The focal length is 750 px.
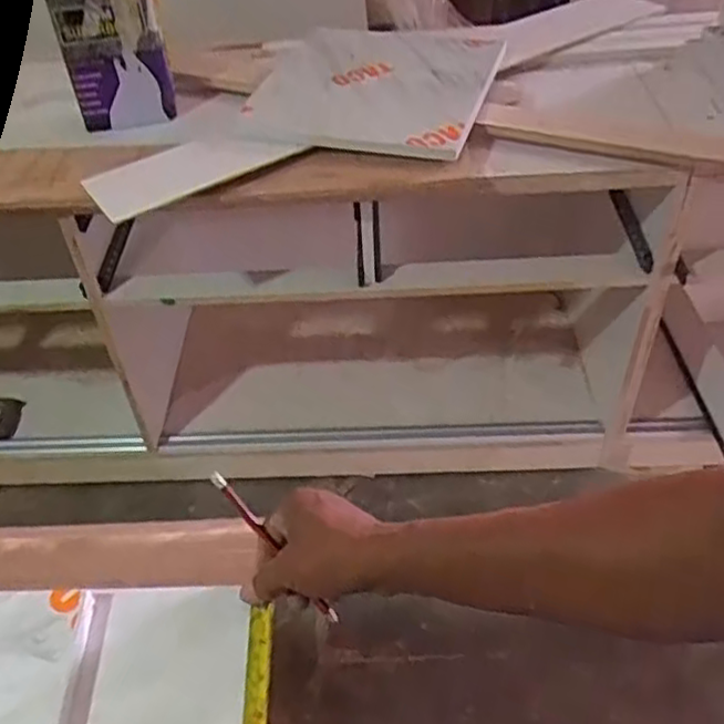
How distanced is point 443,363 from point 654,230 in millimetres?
545

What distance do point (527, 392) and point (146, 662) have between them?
124.1 centimetres

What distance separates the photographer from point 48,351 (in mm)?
2034

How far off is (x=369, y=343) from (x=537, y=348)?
44.2 centimetres

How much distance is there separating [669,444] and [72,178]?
128.0 cm

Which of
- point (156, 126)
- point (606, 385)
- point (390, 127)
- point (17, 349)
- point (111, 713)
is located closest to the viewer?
point (111, 713)

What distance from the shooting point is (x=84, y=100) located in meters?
1.375

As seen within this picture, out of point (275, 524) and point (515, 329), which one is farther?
point (515, 329)

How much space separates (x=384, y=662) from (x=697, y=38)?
1.293 metres

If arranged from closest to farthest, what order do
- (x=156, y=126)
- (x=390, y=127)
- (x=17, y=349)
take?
(x=390, y=127) → (x=156, y=126) → (x=17, y=349)

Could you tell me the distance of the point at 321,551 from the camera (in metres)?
0.512

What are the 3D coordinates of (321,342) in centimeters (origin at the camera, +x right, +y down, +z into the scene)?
(-10.2, -4.9, 189.2)

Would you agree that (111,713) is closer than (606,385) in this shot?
Yes

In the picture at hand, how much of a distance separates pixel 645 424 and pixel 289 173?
0.931 meters

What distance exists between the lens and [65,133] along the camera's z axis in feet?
4.648

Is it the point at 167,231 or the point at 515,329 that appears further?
the point at 515,329

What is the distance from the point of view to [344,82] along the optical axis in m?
1.343

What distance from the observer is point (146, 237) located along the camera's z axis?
5.221 ft

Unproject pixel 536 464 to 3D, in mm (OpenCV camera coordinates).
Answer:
(378, 222, 1651)

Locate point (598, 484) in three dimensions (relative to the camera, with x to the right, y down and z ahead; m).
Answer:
(0.517, 0.268, 1.668)

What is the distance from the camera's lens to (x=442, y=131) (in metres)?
1.179

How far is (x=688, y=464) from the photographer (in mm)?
1619

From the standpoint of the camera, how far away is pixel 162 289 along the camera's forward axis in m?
1.368
